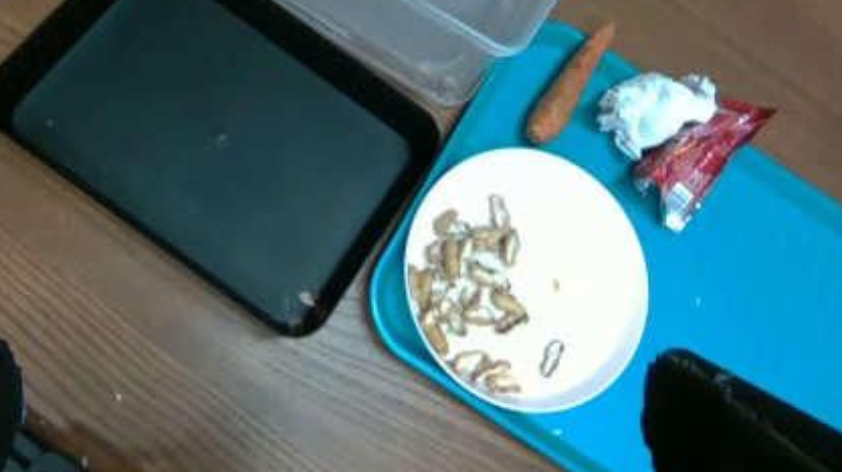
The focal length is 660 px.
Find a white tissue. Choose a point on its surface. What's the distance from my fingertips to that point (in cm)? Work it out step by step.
Where the fingertips would meet: pixel (328, 375), depth ≈ 9.5 cm
White tissue: pixel (653, 101), depth ≈ 50.9 cm
Forward = object depth − fingertip depth = 50.9 − 9.5 = 41.4 cm
Right of the fingertips ≈ 24.9 cm
Down from the fingertips ≈ -6.7 cm
Distance = √(forward² + right² + down²) = √(41.4² + 24.9² + (-6.7)²) = 48.8 cm
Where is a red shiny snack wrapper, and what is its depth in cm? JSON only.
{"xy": [681, 168], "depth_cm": 51.1}
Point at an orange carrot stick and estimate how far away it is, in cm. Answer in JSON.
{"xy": [546, 124], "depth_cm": 50.1}
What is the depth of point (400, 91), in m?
0.512
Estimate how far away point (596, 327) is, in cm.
48.1
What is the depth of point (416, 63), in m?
0.499
